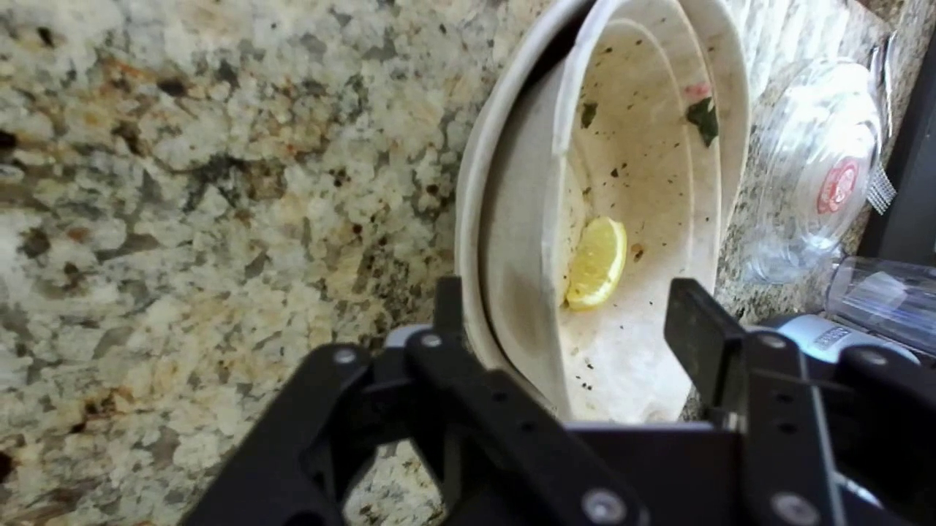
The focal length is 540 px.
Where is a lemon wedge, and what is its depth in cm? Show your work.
Location: (597, 264)
Endpoints: (580, 311), (613, 221)
Apparent size = √((613 - 580)² + (311 - 221)²) = 96 px
Physical size ≈ 5.6 cm
Distance from the camera = focal length · physical size / apparent size = 540 · 5.6 / 96 = 31.5 cm
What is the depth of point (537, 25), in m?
0.194
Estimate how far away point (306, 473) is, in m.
0.083
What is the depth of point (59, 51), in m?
0.154
